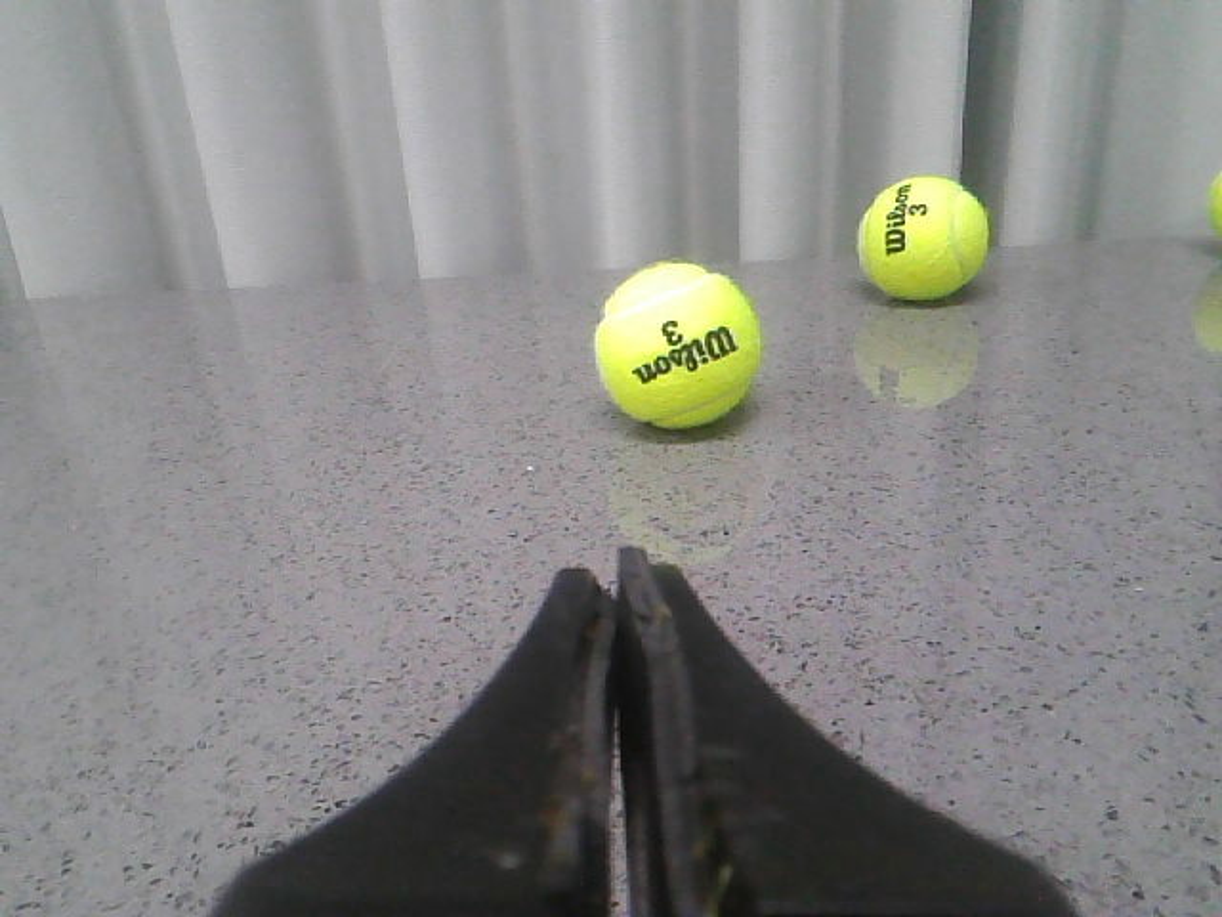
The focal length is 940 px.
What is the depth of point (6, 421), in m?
0.46
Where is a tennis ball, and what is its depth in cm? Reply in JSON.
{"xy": [676, 339], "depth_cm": 35.8}
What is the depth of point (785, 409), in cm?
40.2
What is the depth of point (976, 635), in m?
0.25
